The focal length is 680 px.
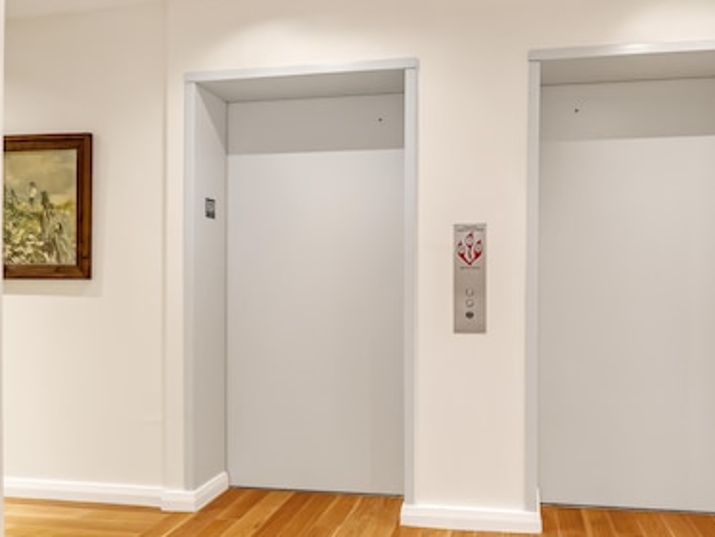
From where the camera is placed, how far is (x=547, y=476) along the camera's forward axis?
3.58 m

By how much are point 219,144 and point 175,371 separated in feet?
4.31

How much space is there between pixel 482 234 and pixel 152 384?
6.59 ft

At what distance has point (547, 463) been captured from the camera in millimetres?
3580

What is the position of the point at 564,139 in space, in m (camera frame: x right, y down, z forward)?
(1.12, -0.69, 3.60)

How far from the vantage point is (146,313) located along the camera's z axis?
3.86 meters

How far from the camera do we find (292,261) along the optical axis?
3958 mm

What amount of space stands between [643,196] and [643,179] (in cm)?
9

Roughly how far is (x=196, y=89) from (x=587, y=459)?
290 cm

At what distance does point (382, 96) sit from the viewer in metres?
3.87

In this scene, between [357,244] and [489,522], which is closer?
[489,522]

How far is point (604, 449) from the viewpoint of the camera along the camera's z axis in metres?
3.51

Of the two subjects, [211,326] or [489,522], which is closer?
[489,522]

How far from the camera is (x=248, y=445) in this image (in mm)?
3999

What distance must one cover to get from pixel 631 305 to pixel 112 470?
3.02m

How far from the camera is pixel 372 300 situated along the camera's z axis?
385 centimetres

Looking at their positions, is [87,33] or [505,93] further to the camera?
[87,33]

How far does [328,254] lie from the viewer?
3909 millimetres

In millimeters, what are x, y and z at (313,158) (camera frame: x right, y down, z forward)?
(-245, -629, 3943)

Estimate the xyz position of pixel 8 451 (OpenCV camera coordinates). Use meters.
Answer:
(-2.03, 1.08, 4.08)

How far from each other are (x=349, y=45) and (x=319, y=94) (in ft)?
1.43
